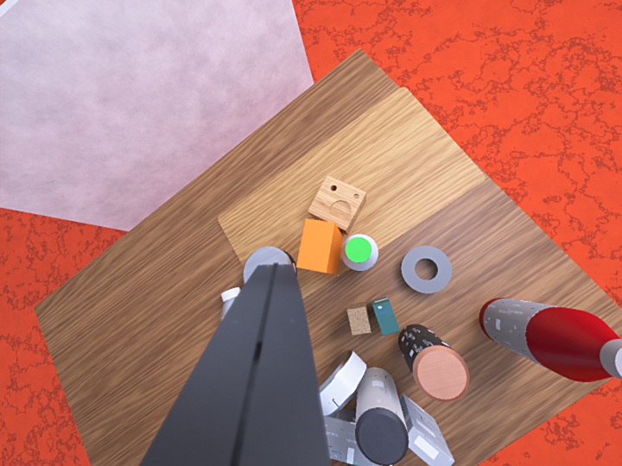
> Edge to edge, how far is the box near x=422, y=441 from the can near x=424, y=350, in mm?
around 49 millimetres
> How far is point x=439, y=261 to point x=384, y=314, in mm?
around 120 millimetres
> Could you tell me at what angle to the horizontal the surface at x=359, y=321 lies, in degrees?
around 0°
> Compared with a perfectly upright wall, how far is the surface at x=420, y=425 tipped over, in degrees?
around 0°
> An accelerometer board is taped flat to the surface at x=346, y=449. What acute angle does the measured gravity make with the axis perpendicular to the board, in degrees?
around 0°
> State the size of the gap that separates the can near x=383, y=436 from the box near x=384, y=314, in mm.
around 58 millimetres
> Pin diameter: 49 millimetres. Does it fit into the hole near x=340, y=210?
nope
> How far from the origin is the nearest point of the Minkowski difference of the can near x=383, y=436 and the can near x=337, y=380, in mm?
around 5 millimetres
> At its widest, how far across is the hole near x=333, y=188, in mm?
around 10 millimetres
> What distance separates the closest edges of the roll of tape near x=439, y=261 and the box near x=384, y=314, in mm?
around 36 millimetres
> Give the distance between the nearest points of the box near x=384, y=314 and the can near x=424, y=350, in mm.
around 14 millimetres
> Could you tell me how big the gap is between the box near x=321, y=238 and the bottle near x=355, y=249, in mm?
around 9 millimetres
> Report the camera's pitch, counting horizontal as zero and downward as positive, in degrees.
around 75°
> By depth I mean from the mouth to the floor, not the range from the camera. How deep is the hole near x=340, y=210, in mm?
around 5 millimetres
